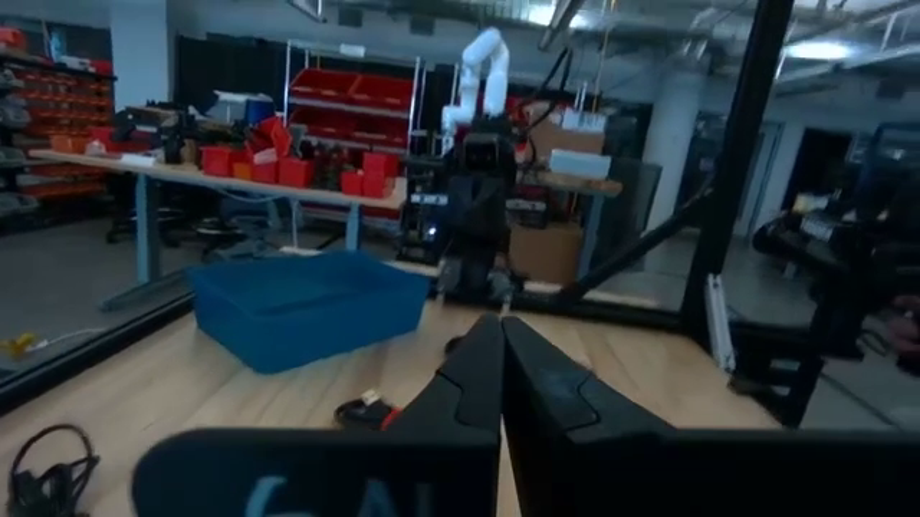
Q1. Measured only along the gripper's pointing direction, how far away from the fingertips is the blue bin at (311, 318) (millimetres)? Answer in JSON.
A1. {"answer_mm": 351}

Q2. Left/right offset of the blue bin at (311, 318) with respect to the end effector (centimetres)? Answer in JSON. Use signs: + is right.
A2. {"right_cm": -17.4}

